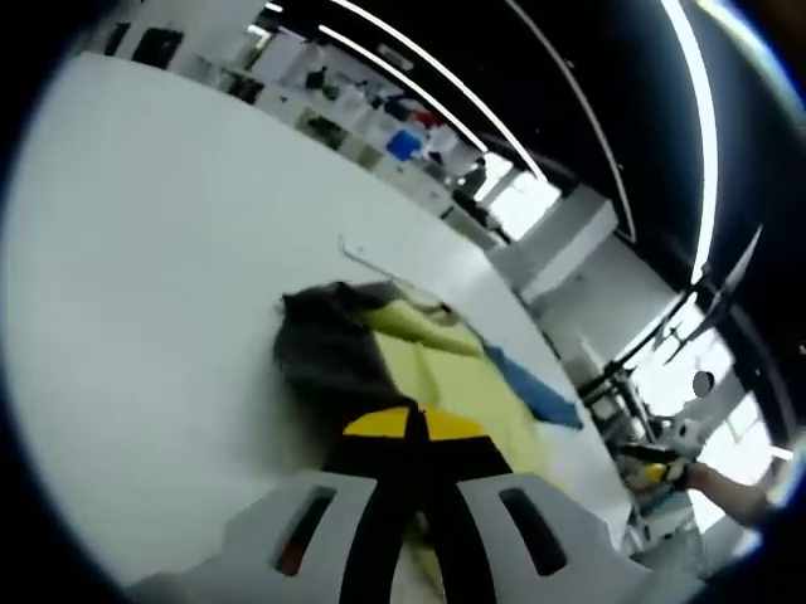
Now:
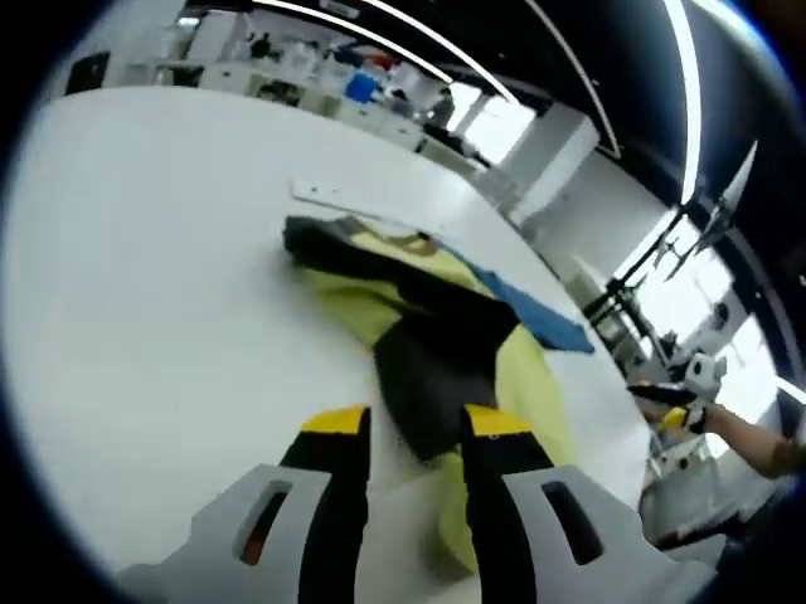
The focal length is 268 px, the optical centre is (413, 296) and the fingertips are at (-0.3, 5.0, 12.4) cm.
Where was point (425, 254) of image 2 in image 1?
[444, 325]
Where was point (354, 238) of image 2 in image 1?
[390, 302]
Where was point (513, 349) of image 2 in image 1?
[506, 413]
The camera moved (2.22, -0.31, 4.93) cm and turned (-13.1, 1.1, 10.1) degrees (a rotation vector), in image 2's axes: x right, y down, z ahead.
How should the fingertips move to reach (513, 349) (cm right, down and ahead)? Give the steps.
Match in image 1: (506, 413)
Lens distortion: too large to triangulate
Estimated depth ~ 29.0 cm
Right of the camera ~ 11.5 cm
Down from the camera ~ 6.1 cm
Offset = (right, down, depth) - fingertips = (11.5, 6.1, 29.0) - (-0.3, 5.0, 12.4) = (11.8, 1.1, 16.6) cm
Between the fingers? no
